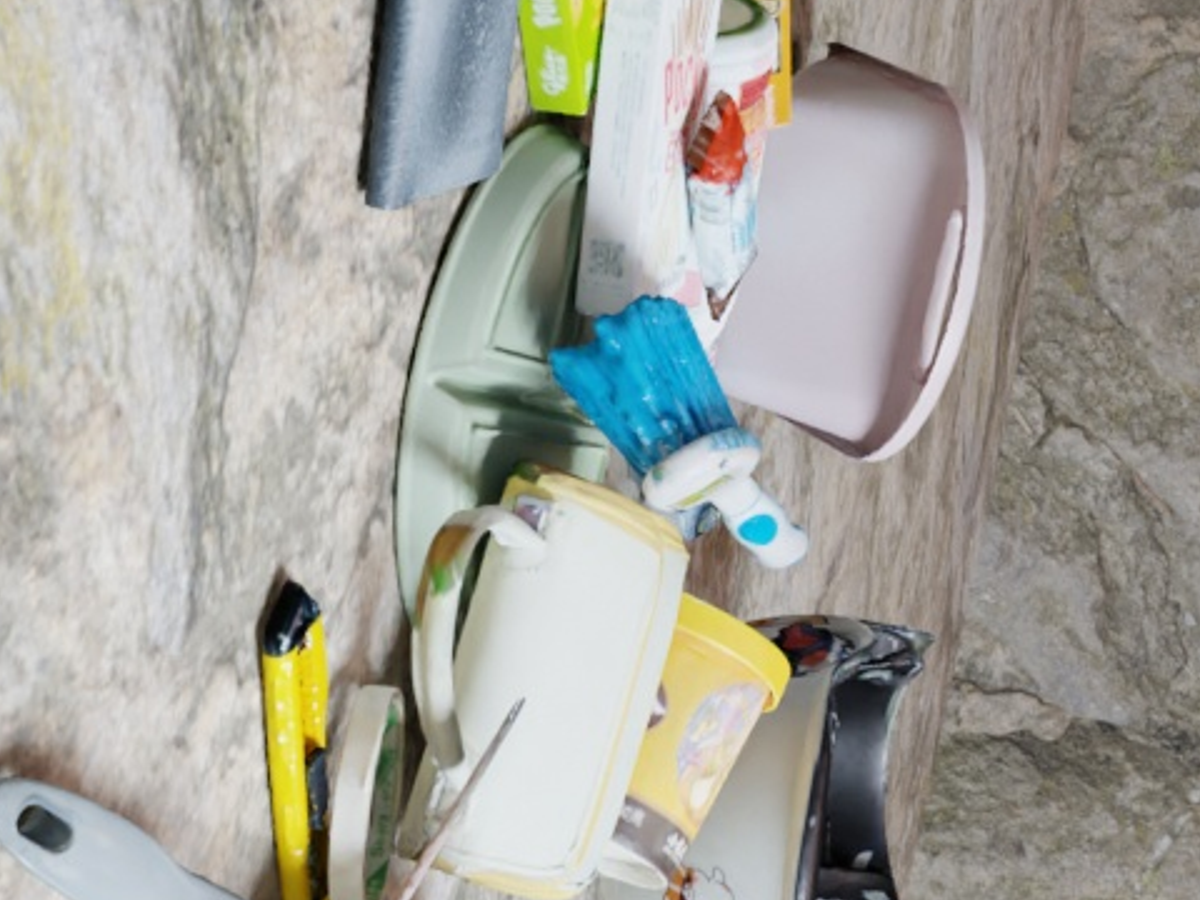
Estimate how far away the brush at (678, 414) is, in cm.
99.9
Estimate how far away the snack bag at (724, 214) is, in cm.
98.5
